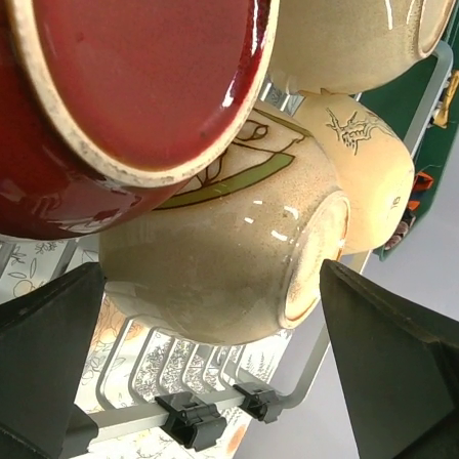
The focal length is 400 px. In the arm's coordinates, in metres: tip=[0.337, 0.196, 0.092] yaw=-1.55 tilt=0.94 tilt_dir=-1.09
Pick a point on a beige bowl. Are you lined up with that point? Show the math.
Beige bowl: at (355, 26)
Going straight down, the gripper lands at: (209, 269)
Gap right in the image ≈ 0.085 m
Gap up in the image ≈ 0.078 m
Image right, in the arm's axes = (cos(yaw), sin(yaw)) = (cos(-1.55), sin(-1.55)) = (0.021, -1.000)
Image up, in the arm's axes = (-sin(yaw), cos(yaw)) = (1.000, 0.021)
Move = gap right * image right + gap up * image up = 0.085 * (0.021, -1.000) + 0.078 * (1.000, 0.021) = (0.080, -0.083) m
Target = tip + move = (0.337, 0.196) + (0.080, -0.083) = (0.417, 0.113) m
Distance to move = sqrt(0.080^2 + (-0.083)^2) = 0.115 m
Lined up (within 0.02 m)? 0.115 >= 0.02, so no
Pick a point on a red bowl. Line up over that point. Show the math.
Red bowl: at (59, 95)
Going straight down, the gripper lands at: (209, 269)
Gap right in the image ≈ -0.063 m
Gap up in the image ≈ 0.077 m
Image right, in the arm's axes = (cos(yaw), sin(yaw)) = (cos(-1.55), sin(-1.55)) = (0.021, -1.000)
Image up, in the arm's axes = (-sin(yaw), cos(yaw)) = (1.000, 0.021)
Move = gap right * image right + gap up * image up = -0.063 * (0.021, -1.000) + 0.077 * (1.000, 0.021) = (0.076, 0.065) m
Target = tip + move = (0.337, 0.196) + (0.076, 0.065) = (0.413, 0.261) m
Distance to move = sqrt(0.076^2 + 0.065^2) = 0.100 m
Lined up to begin with (within 0.02 m)? 0.100 >= 0.02, so no
